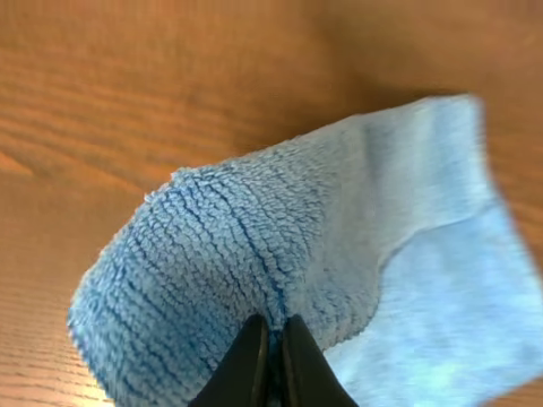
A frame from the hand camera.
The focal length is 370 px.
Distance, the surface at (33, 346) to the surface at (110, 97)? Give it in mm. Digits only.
172
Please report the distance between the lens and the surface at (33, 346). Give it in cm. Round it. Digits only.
23
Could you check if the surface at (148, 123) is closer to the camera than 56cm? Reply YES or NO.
YES
